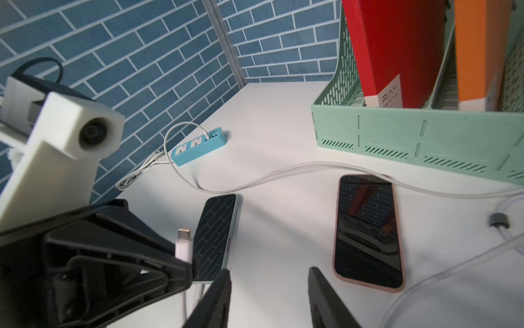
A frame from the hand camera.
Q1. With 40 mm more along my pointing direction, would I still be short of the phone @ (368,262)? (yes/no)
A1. Yes.

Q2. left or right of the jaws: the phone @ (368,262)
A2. right

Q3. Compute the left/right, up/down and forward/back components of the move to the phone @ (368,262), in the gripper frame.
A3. Right 122 mm, then down 101 mm, then forward 89 mm.

